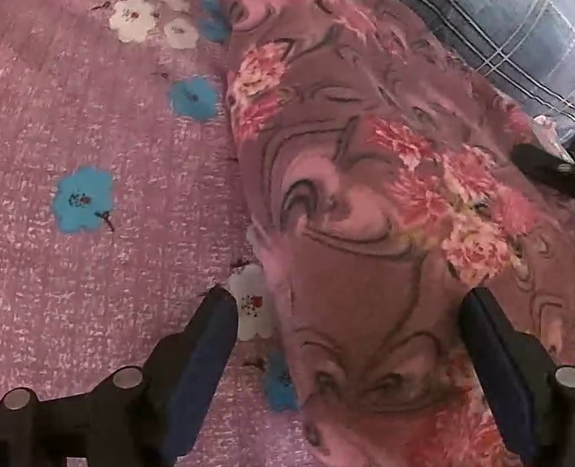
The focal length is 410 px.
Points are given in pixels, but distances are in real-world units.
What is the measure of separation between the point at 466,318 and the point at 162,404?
7.7 cm

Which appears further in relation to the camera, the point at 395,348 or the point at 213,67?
the point at 213,67

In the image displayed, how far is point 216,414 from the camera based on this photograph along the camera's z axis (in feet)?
0.384

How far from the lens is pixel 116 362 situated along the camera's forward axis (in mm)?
109

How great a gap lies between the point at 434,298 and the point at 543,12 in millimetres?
328

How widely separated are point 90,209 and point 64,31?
0.080m

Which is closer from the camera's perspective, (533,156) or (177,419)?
(177,419)

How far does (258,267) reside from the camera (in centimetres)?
14.5

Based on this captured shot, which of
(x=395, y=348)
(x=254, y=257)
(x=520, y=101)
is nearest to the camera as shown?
(x=395, y=348)

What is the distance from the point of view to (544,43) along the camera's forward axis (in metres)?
0.301

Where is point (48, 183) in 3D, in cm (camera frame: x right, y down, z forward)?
(-7.9, -1.4, 11.7)

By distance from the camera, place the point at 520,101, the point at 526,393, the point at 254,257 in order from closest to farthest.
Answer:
the point at 526,393 < the point at 254,257 < the point at 520,101

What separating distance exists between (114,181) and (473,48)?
12.16 inches

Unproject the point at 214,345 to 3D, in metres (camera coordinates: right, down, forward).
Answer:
(-0.018, 0.028, 0.098)

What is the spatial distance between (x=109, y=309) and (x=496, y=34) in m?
0.348

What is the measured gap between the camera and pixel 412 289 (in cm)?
10.3

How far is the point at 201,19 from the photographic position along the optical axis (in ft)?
0.579

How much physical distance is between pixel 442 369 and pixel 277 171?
74 mm

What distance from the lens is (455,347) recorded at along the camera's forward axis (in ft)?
0.336

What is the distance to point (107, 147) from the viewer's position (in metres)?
0.132

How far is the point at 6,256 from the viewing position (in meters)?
0.102

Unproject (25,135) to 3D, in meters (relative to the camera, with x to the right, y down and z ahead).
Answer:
(-0.091, -0.030, 0.118)

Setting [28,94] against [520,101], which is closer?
[28,94]
